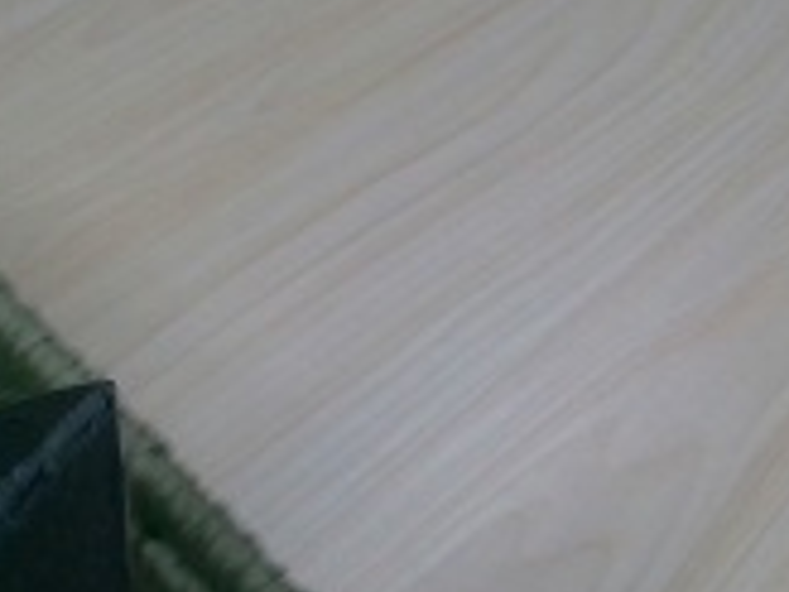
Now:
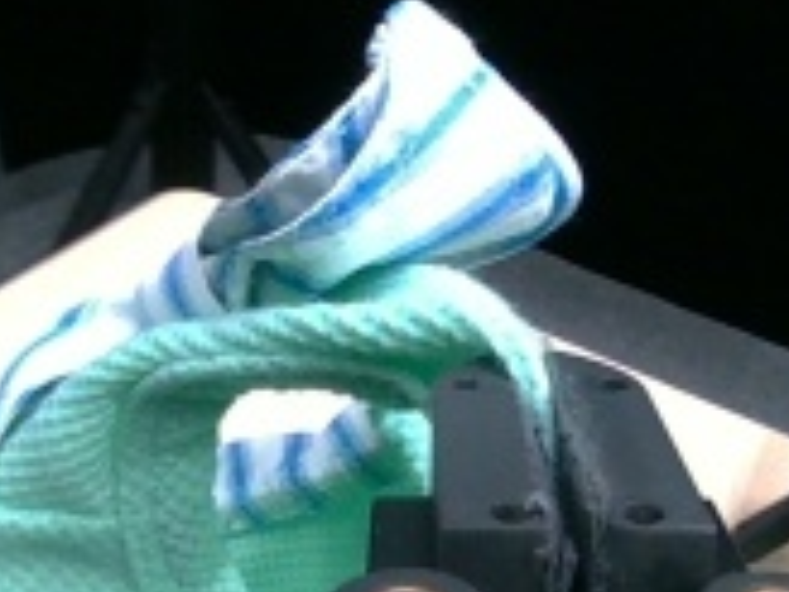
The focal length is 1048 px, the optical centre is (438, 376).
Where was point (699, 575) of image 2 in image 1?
on the gripper
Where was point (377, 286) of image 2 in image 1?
out of view
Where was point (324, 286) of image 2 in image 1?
out of view
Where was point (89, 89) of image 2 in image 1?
out of view
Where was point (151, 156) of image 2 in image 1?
out of view
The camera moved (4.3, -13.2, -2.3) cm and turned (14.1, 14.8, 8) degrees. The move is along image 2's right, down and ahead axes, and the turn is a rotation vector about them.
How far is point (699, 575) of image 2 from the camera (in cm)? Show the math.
Same point in image 1: it moves with the camera, so can't triangulate
Depth by eye ≈ 8.0 cm
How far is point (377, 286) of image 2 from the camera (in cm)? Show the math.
Same point in image 1: out of view, so can't triangulate
Depth by eye ≈ 12.4 cm
